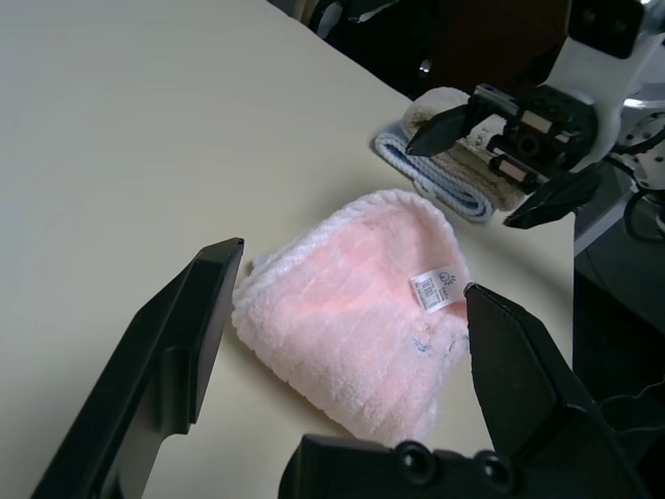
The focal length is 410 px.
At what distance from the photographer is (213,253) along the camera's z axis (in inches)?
4.28

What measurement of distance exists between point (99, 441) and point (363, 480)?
0.038m

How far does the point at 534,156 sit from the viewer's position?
26.9cm

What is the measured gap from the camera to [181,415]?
0.085 m

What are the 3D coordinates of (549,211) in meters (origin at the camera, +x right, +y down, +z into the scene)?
(0.123, -0.023, 0.231)

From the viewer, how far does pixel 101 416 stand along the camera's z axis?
0.062 metres

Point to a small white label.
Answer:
(434, 292)

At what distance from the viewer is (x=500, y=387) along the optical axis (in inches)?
3.97

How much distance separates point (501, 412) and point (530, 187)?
0.729 ft

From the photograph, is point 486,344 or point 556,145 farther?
point 556,145

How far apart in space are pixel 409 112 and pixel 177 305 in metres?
0.355

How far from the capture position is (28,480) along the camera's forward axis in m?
0.164

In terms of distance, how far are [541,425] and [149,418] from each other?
0.076 meters

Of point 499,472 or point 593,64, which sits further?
point 593,64

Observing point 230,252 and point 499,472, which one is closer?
point 499,472

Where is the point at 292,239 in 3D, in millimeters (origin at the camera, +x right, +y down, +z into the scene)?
(-28, -9, 294)

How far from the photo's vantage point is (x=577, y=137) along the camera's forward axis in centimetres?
24.9

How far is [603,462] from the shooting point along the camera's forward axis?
0.073 meters
